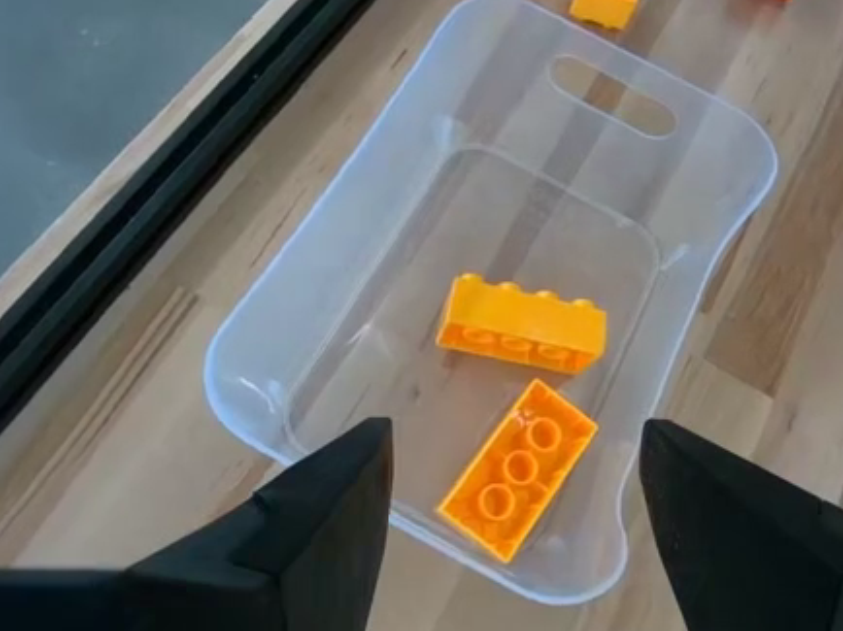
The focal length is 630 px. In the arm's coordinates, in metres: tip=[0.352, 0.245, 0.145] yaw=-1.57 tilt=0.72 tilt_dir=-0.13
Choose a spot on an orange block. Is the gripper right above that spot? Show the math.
Orange block: pixel (498, 499)
Where the gripper would land: (457, 522)
Error right in the image ≈ 0.016 m
Error up in the image ≈ 0.009 m
Image right, in the arm's axes = (cos(yaw), sin(yaw)) = (cos(-1.57), sin(-1.57)) = (0.001, -1.000)
Image up, in the arm's axes = (-sin(yaw), cos(yaw)) = (1.000, 0.001)
Move = error right × image right + error up × image up = 0.016 × (0.001, -1.000) + 0.009 × (1.000, 0.001) = (0.009, -0.016) m
New position = tip + move = (0.352, 0.245) + (0.009, -0.016) = (0.361, 0.229) m
Length of the move = √(0.009² + (-0.016)²) = 0.018 m
Lined up (within 0.02 m)? 0.018 < 0.02, so yes
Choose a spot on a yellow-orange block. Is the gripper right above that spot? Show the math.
Yellow-orange block: pixel (511, 325)
Where the gripper would land: (457, 522)
Error right in the image ≈ 0.021 m
Error up in the image ≈ 0.076 m
Image right, in the arm's axes = (cos(yaw), sin(yaw)) = (cos(-1.57), sin(-1.57)) = (0.001, -1.000)
Image up, in the arm's axes = (-sin(yaw), cos(yaw)) = (1.000, 0.001)
Move = error right × image right + error up × image up = 0.021 × (0.001, -1.000) + 0.076 × (1.000, 0.001) = (0.076, -0.021) m
New position = tip + move = (0.352, 0.245) + (0.076, -0.021) = (0.428, 0.224) m
Length of the move = √(0.076² + (-0.021)²) = 0.079 m
Lined up (within 0.02 m)? 0.079 ≥ 0.02, so no
